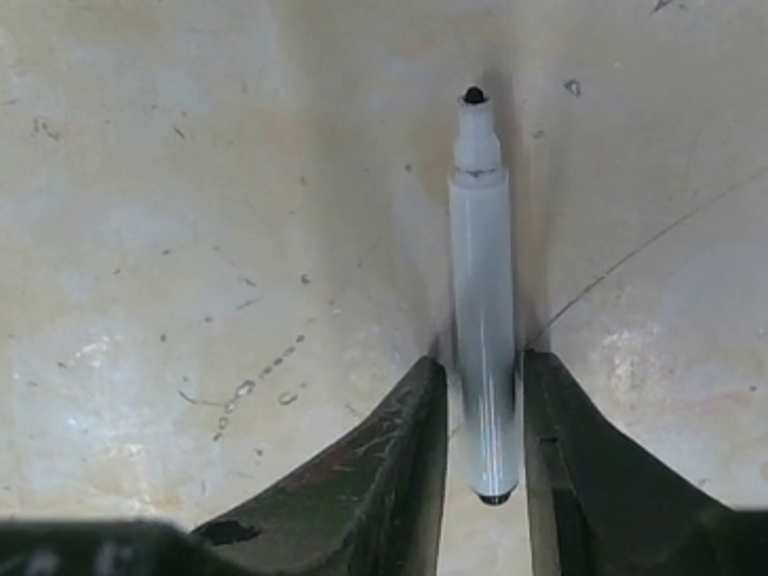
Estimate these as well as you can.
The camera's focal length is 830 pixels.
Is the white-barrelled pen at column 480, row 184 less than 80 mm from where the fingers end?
Yes
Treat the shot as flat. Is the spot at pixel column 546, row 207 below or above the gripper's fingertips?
Above
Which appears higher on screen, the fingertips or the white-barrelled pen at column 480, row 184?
The white-barrelled pen at column 480, row 184
